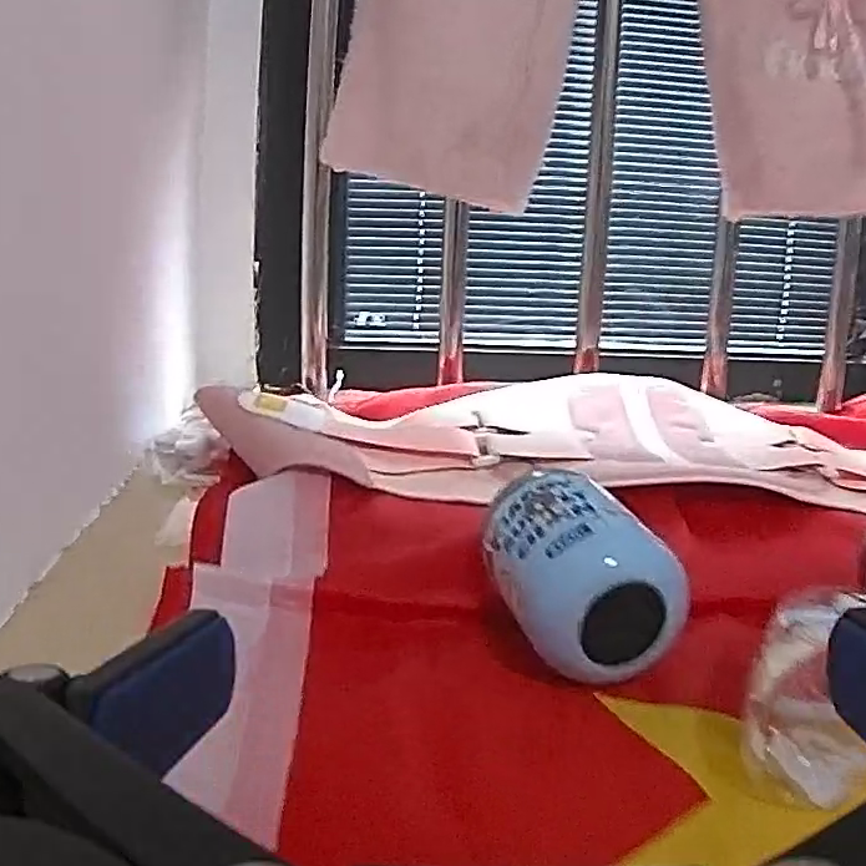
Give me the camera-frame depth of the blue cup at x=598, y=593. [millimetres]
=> Roughly 415 millimetres from the viewpoint.
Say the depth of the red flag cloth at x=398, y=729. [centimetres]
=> About 39.0 centimetres.
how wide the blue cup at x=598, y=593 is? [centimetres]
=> Best guess: 7.6 centimetres.
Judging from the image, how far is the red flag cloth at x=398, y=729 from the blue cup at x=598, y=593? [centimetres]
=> Close to 10.9 centimetres.
